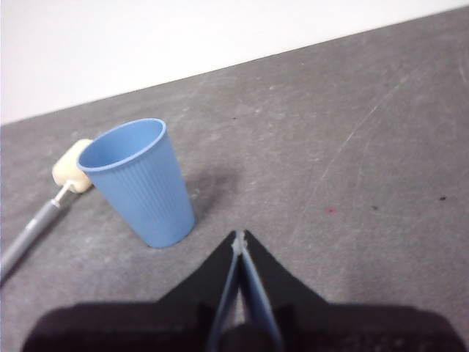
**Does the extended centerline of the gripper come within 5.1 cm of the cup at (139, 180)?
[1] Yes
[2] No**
[2]

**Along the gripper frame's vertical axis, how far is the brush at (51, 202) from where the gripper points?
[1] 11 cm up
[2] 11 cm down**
[2]

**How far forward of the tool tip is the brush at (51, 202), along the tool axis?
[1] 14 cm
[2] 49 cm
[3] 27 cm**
[3]

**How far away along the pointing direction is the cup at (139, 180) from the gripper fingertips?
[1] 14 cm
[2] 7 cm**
[1]

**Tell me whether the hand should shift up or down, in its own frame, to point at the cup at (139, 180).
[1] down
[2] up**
[1]

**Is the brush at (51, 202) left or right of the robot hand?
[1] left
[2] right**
[1]

